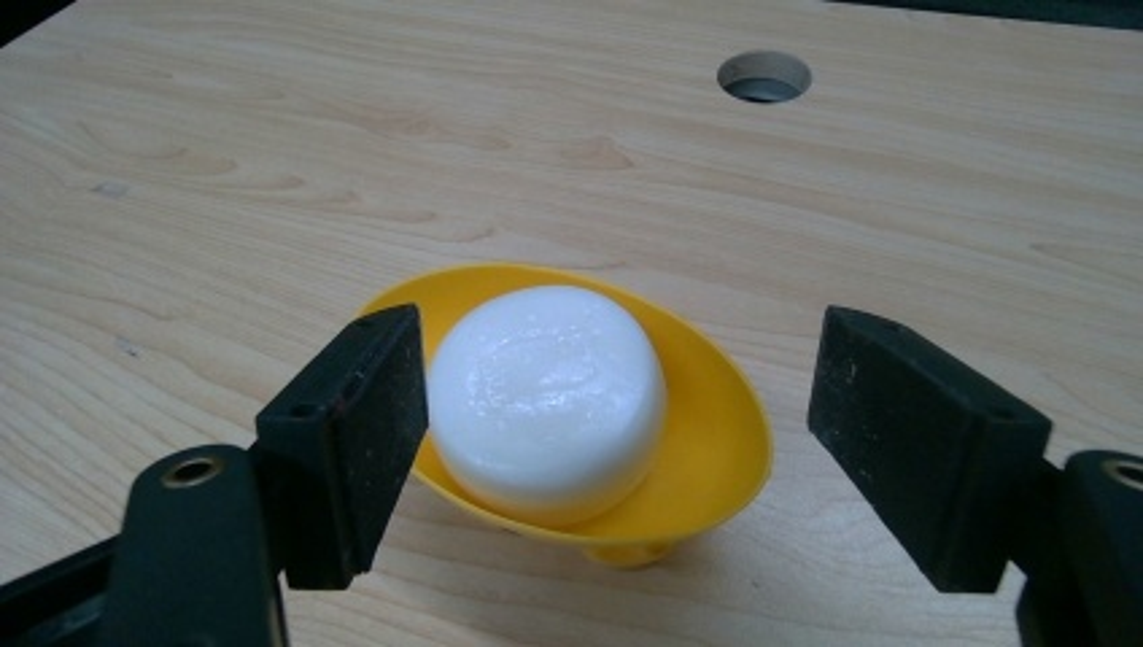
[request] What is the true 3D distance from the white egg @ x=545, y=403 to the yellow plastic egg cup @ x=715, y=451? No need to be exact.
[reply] ~48 millimeters.
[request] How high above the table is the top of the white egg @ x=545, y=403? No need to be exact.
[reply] ~64 millimeters.
